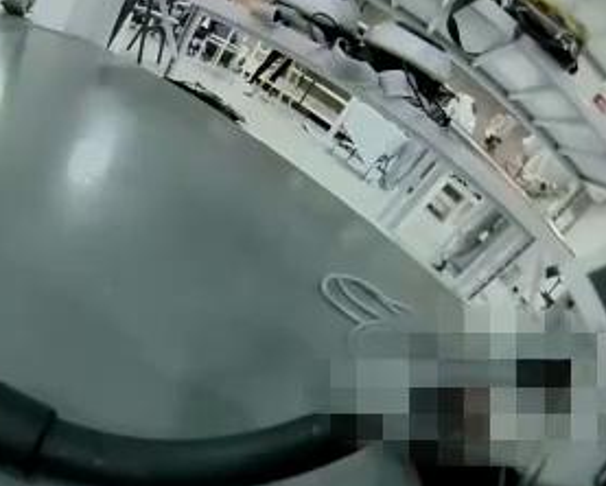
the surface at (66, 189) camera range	38.0 cm
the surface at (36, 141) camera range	42.4 cm
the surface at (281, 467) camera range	16.5 cm
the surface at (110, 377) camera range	22.8 cm
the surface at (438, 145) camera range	97.5 cm
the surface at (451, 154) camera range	97.6 cm
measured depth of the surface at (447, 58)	99.1 cm
